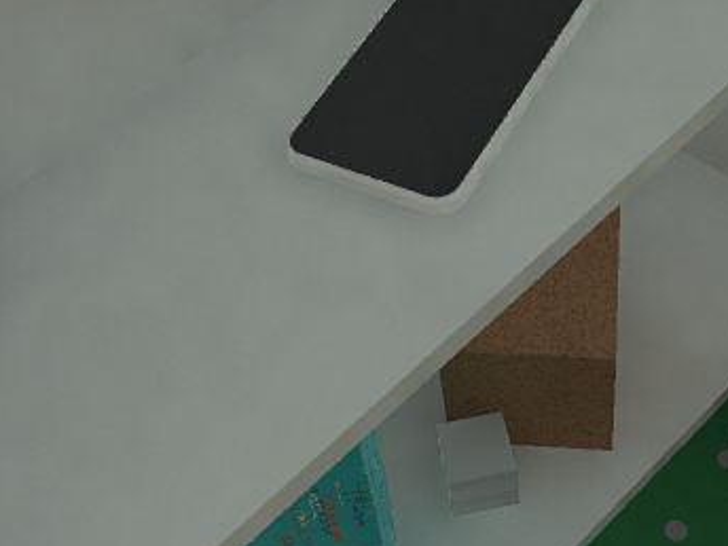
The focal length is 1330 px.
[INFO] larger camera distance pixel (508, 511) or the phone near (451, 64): pixel (508, 511)
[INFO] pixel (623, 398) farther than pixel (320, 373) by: 24.7 cm
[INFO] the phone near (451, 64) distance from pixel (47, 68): 14.3 cm
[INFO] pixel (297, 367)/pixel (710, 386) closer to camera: pixel (297, 367)
